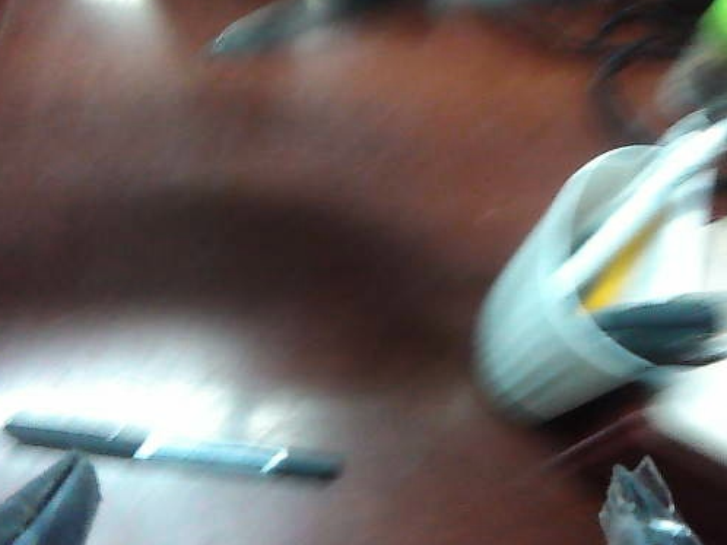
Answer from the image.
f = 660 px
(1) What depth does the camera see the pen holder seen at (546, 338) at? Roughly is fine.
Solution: 251 mm
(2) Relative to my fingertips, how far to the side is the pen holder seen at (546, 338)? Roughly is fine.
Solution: 58 mm right
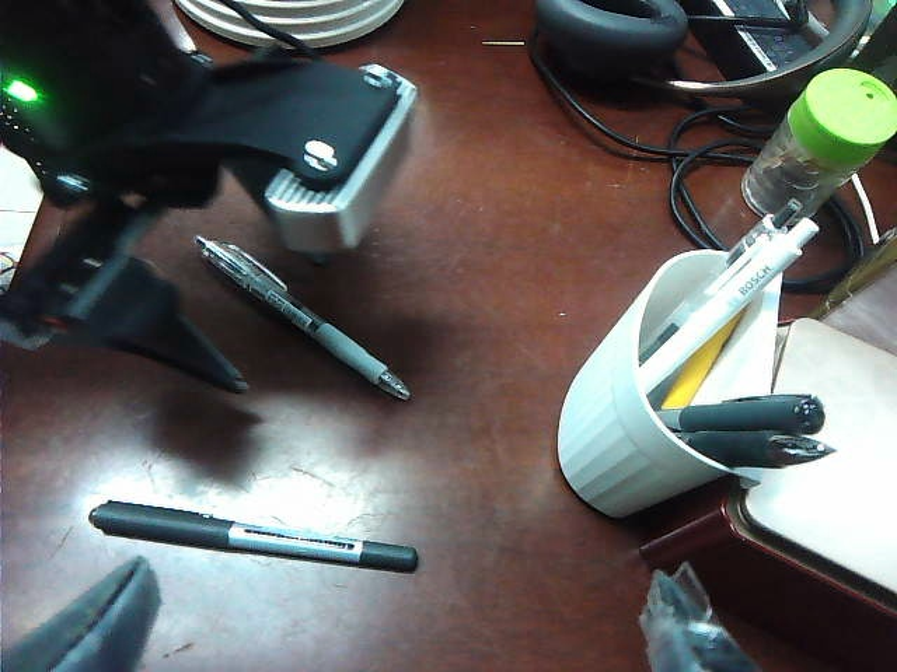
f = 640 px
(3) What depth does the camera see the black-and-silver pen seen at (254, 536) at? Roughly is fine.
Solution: 275 mm
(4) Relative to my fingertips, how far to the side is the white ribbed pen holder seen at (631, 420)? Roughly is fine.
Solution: 70 mm right
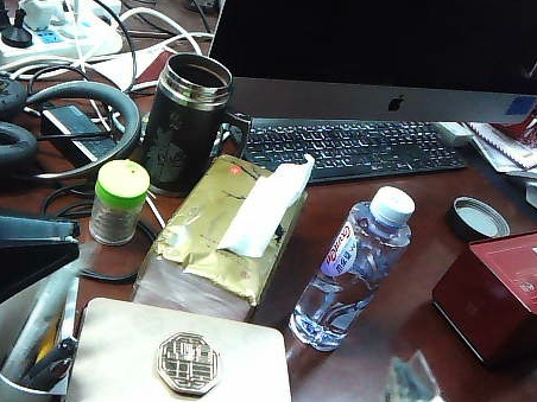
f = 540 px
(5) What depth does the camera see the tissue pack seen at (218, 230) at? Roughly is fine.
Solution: 491 mm
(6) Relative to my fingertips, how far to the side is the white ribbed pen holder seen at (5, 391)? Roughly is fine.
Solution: 127 mm left
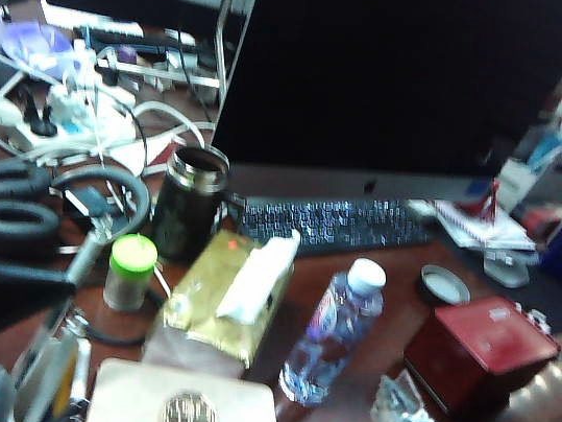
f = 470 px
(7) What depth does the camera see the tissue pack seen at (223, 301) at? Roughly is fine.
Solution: 490 mm
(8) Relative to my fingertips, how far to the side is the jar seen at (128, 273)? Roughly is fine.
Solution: 115 mm left
